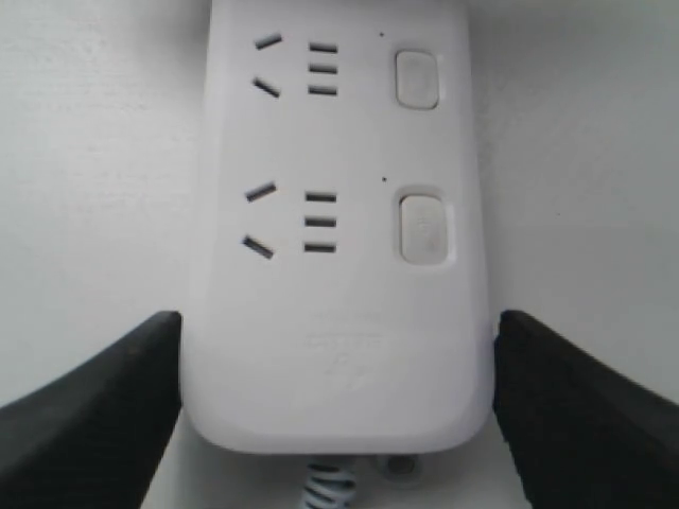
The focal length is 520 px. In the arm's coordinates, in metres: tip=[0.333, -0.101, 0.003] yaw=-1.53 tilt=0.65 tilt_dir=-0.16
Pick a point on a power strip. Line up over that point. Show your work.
Power strip: pixel (330, 319)
Spot straight below the gripper: (344, 370)
Error right in the picture: about -0.005 m
Error up in the picture: about 0.011 m
Picture right, in the arm's axes = (cos(yaw), sin(yaw)) = (cos(-1.53), sin(-1.53)) = (0.041, -0.999)
Picture up, in the arm's axes = (-sin(yaw), cos(yaw)) = (0.999, 0.041)
Move = error right * picture right + error up * picture up = -0.005 * (0.041, -0.999) + 0.011 * (0.999, 0.041) = (0.011, 0.005) m
New position = tip + move = (0.333, -0.101) + (0.011, 0.005) = (0.344, -0.096) m
Length of the move = sqrt(0.011^2 + 0.005^2) = 0.012 m
Already lined up (within 0.02 m)? 0.012 < 0.02, so yes
